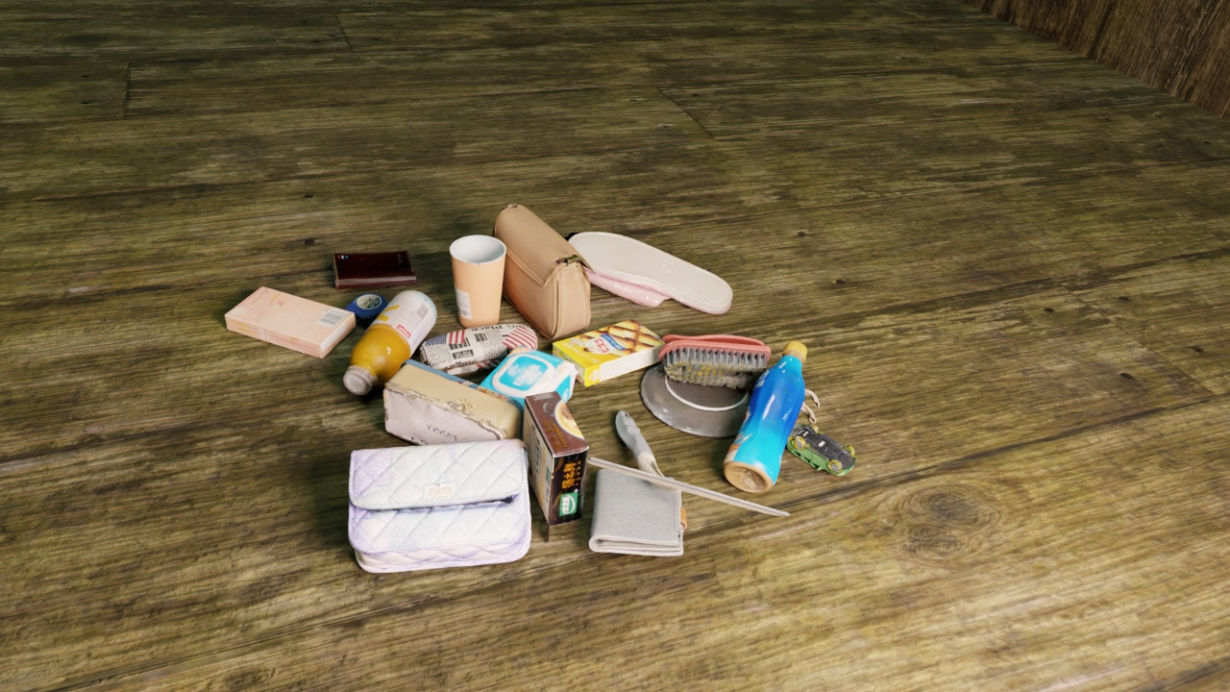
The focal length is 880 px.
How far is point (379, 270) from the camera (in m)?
1.369
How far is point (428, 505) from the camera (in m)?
0.912
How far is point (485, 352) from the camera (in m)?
1.189
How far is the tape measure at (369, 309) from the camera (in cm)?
128.1
